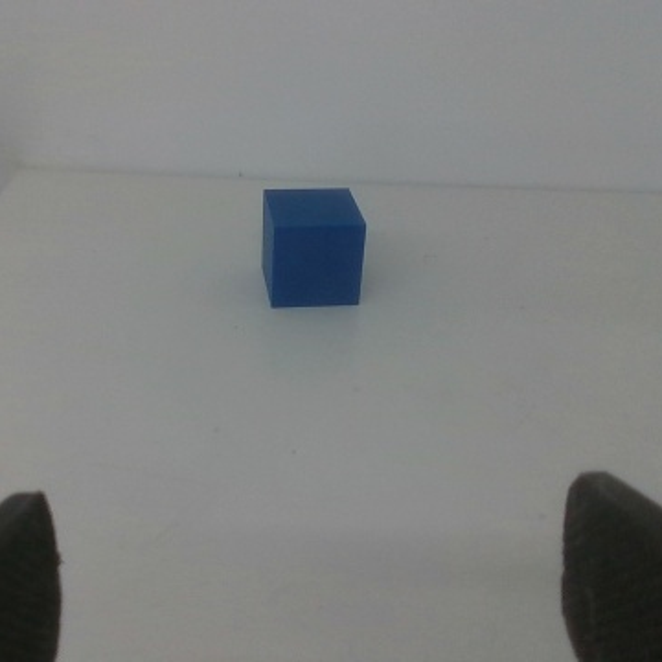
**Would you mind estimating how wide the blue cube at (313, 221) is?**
I'd estimate 5.4cm.

